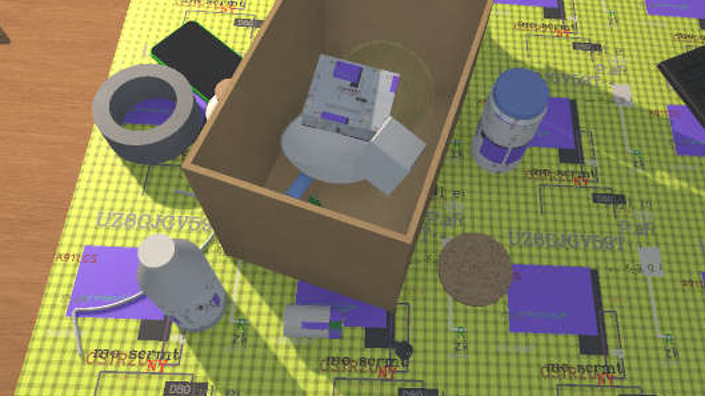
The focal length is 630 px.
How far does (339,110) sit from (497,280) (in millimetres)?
274

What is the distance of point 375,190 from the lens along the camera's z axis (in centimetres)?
77.0

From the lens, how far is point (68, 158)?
1836mm

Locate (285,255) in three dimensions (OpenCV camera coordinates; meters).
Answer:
(-0.067, 0.058, 0.660)

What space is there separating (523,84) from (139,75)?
454 millimetres

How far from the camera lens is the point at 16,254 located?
5.653ft

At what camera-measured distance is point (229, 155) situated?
623mm

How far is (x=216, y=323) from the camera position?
0.71 meters

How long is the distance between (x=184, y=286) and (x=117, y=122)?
296 mm

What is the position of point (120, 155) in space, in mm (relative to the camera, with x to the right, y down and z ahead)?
(-274, -52, 782)

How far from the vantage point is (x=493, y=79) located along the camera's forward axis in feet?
2.76

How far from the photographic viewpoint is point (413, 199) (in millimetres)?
765

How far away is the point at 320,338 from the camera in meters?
0.69

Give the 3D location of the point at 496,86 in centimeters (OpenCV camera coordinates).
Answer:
(15.5, -12.0, 66.6)

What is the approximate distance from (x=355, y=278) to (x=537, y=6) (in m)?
0.52

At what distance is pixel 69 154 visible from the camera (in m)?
1.84
